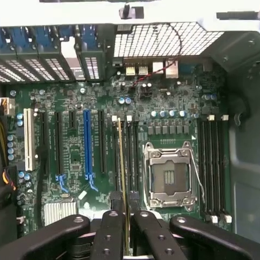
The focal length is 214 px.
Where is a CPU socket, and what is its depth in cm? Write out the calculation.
Pixel: (168, 176)
Edge pixels: (168, 148), (170, 206)
Span in the image = √((170 - 168)² + (206 - 148)²) = 58 px
Physical span ≈ 8.4 cm
Depth = focal length × physical span / span in the image = 214 × 8.4 / 58 = 31.0 cm
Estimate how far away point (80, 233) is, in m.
0.094
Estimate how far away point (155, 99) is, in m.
0.314
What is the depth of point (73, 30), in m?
0.193
